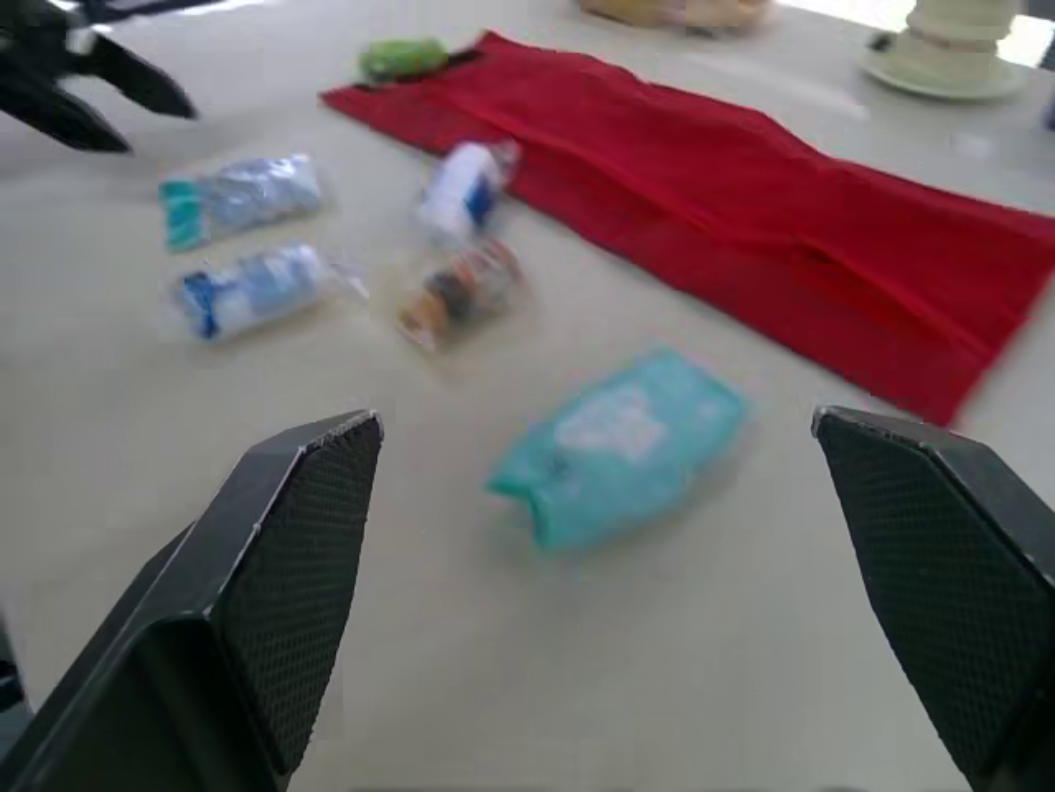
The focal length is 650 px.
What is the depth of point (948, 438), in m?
0.08
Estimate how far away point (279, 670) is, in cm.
6.5
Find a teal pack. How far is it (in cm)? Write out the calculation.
Location: (620, 454)
Edges: (579, 396), (666, 510)
Span in the image = sqrt((666 - 579)^2 + (510 - 396)^2) = 143 px
True span ≈ 5.1 cm
Depth = focal length * true span / span in the image = 650 * 5.1 / 143 = 23.2 cm
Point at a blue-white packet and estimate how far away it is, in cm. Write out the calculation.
Location: (251, 193)
Edges: (166, 218), (316, 179)
Span in the image = sqrt((316 - 166)^2 + (218 - 179)^2) = 155 px
True span ≈ 8.9 cm
Depth = focal length * true span / span in the image = 650 * 8.9 / 155 = 37.3 cm
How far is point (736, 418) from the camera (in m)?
0.24
